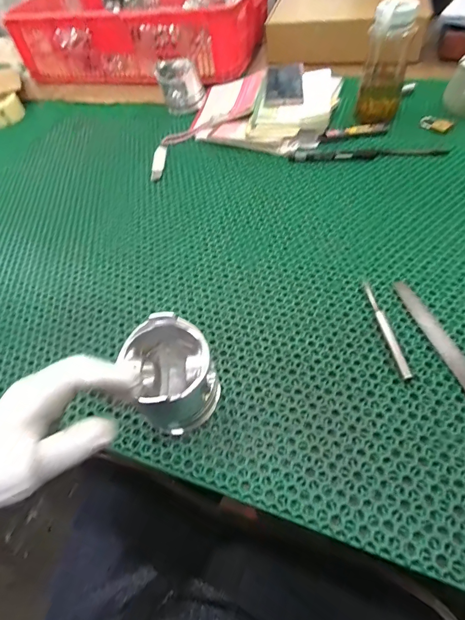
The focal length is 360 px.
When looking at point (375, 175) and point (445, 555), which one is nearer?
point (445, 555)

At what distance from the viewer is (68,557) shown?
469 mm

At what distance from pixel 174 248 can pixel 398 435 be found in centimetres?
37.9

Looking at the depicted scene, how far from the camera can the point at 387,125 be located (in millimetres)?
654

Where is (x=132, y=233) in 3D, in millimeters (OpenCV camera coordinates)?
(-157, -120, 557)

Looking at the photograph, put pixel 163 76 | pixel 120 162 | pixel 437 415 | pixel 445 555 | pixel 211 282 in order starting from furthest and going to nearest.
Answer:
pixel 120 162 > pixel 163 76 > pixel 211 282 > pixel 437 415 > pixel 445 555

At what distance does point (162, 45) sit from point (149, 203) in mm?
512

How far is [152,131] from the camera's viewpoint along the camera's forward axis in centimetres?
86.9

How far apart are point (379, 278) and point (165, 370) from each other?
291 millimetres

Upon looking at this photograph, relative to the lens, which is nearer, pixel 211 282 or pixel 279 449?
pixel 279 449

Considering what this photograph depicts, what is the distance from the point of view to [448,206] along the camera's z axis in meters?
0.53

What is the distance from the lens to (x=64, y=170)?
0.81 metres

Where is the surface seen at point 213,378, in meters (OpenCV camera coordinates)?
(-0.019, 0.070, 0.363)

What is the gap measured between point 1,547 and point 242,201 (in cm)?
104.8

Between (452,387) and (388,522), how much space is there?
0.492ft

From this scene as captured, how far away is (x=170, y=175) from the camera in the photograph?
645 mm

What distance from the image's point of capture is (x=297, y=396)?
0.38 meters

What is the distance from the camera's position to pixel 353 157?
0.62m

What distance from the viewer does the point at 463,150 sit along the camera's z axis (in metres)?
0.60

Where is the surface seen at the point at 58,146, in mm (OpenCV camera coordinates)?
(-398, -375, 815)

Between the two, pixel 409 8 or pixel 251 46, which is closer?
pixel 409 8

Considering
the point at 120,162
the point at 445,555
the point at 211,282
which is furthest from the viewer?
the point at 120,162

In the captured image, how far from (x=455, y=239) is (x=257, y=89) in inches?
19.52
